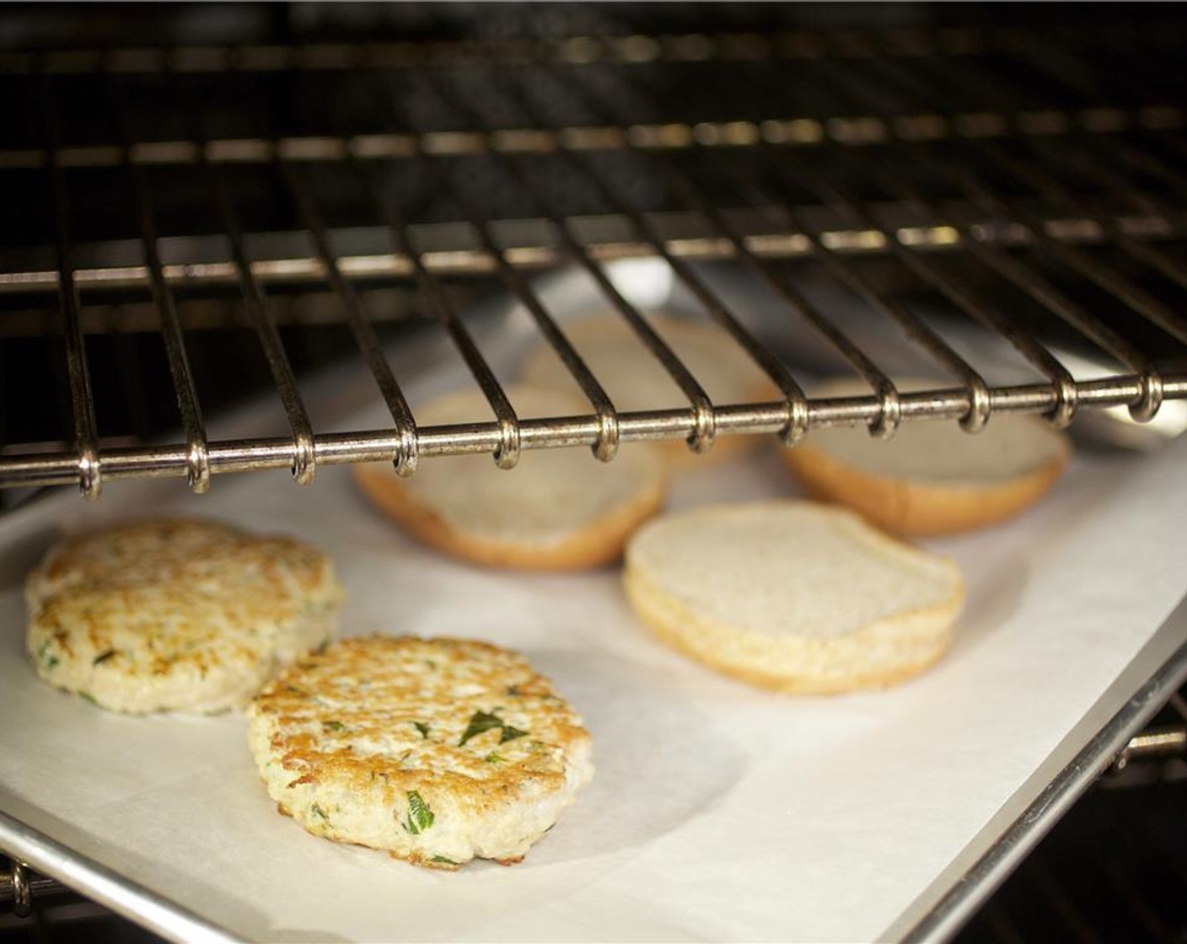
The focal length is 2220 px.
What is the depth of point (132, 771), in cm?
59.3
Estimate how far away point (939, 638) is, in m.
0.67
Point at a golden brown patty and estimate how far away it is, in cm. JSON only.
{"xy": [419, 748], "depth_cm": 57.8}
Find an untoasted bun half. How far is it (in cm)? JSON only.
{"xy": [793, 596], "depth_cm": 68.0}
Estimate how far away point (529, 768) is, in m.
0.58
